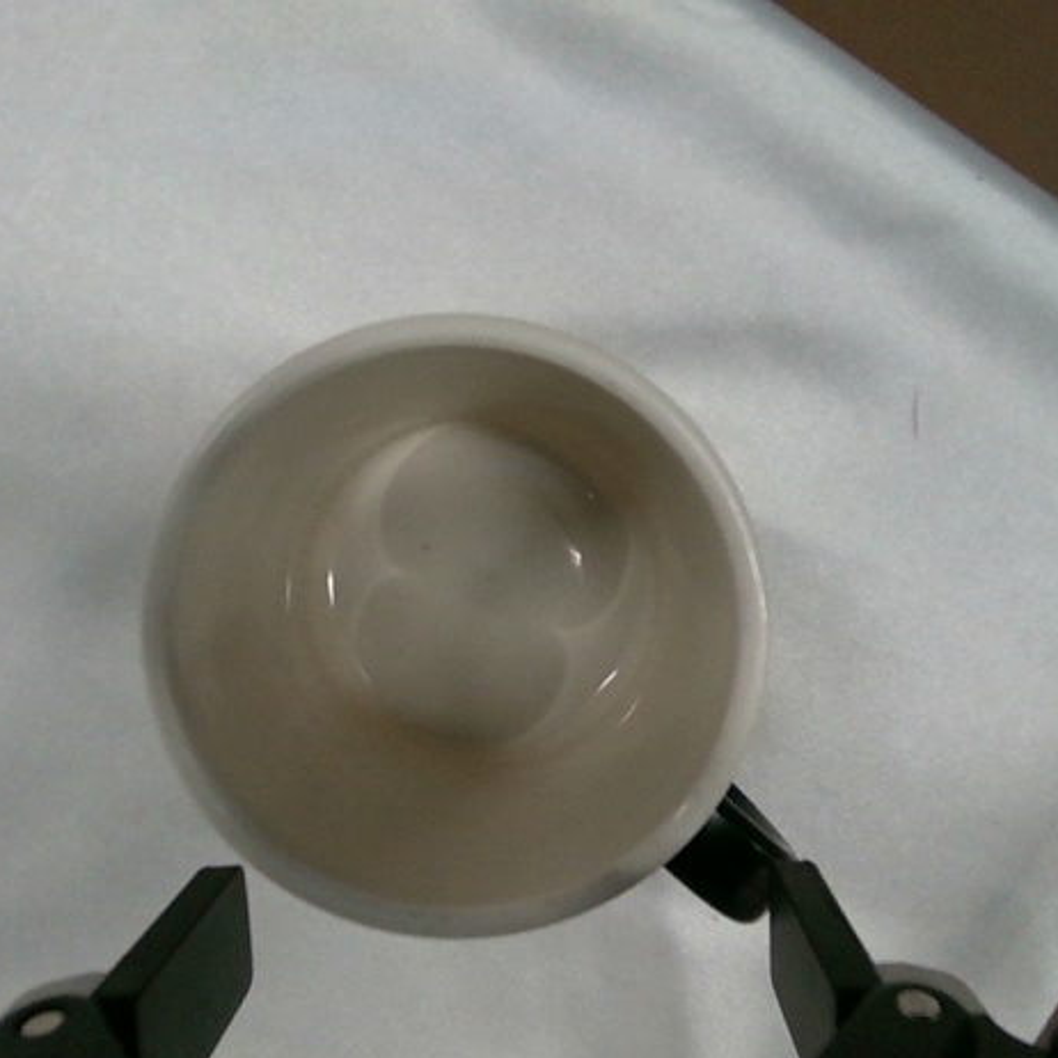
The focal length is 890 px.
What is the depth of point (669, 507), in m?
0.212
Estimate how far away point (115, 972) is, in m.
0.115
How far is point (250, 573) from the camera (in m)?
0.194
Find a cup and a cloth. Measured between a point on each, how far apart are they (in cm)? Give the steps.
Cup: pixel (459, 617), depth ≈ 21.2 cm
Cloth: pixel (1013, 463), depth ≈ 21.9 cm
Difference across the image ≈ 14.2 cm
Depth difference = 21.9 - 21.2 = 0.7 cm
Distance = √(difference across the image² + depth difference²) = √(14.2² + 0.7²) = 14.2 cm
